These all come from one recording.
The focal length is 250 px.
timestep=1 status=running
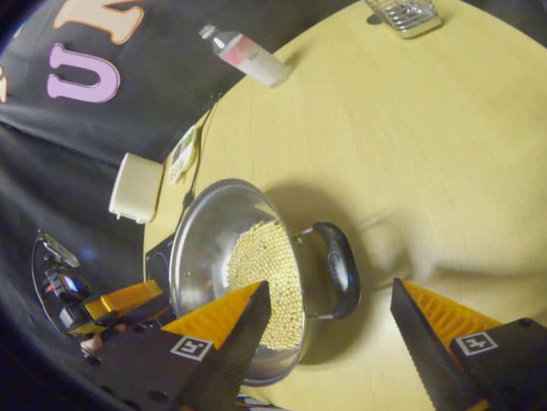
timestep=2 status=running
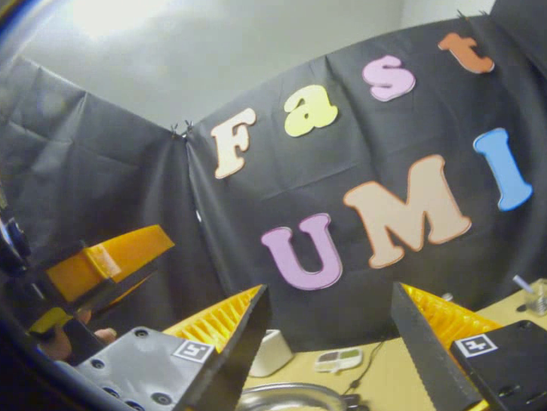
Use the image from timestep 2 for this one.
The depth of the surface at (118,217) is 82.2 cm.
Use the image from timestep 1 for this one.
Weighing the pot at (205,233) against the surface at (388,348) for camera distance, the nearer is the surface at (388,348).
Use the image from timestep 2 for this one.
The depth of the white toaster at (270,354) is 68.5 cm.
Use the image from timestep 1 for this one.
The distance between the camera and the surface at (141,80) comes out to 52.8 cm.
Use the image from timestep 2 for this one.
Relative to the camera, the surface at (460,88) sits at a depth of 63.4 cm.
